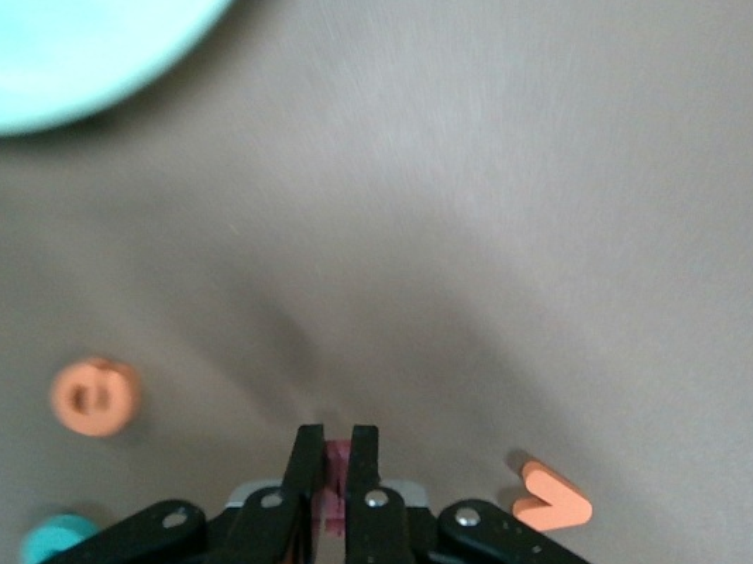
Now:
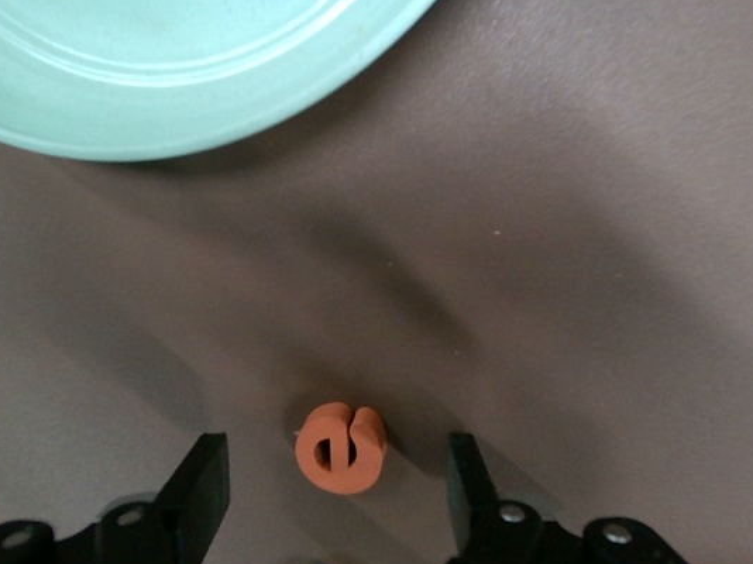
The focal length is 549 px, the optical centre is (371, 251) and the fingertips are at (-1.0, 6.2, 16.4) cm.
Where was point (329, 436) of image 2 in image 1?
[85, 383]
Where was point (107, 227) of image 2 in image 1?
out of view
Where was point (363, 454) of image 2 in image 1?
[111, 401]
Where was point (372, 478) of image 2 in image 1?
[117, 426]
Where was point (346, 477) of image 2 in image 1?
[92, 420]
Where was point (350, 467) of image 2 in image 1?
[99, 413]
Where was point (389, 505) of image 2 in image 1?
[130, 452]
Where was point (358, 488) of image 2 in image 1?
[102, 432]
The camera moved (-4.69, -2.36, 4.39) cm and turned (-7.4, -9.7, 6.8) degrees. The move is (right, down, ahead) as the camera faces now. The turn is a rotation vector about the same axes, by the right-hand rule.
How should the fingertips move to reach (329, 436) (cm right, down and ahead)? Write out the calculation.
In image 1: (85, 383)
Lens distortion: small
Without the rotation = (85, 383) rotated by (7.4, 9.7, -6.8) degrees = (211, 328)
Shift in x = 211 - 329 = -118 px
Pixels from centre = 211 - 371 = -160 px
Depth = (focal length × move right - pixels from centre × move ahead) / shift = (549 × (-4.69) - (-160) × 4.39) / (-118) = (-2574.81 - (-702.4)) / (-118) = -1872.41 / (-118) = 15.9 cm
Right of the camera = (x - centre x) × depth / focal length = (329 - 371) × 15.9 / 549 = -1.2 cm
Down from the camera = (y - centre y) × depth / focal length = (436 - 251) × 15.9 / 549 = 5.4 cm
From the fingertips = (right, down, depth) - fingertips = (-1.2, 5.4, 15.9) - (-1.0, 6.2, 16.4) = (-0.2, -0.8, -0.5) cm
Is that point where the fingertips would close? yes
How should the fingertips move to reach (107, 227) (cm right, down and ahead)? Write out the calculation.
In image 1: out of view, so can't triangulate
Estimated depth ≈ 15.9 cm
Right of the camera = (x - centre x) × depth / focal length = (107 - 371) × 15.9 / 549 = -7.6 cm
Down from the camera = (y - centre y) × depth / focal length = (227 - 251) × 15.9 / 549 = -0.7 cm
From the fingertips = (right, down, depth) - fingertips = (-7.6, -0.7, 15.9) - (-1.0, 6.2, 16.4) = (-6.6, -6.9, -0.5) cm
Is that point where the fingertips would close? no
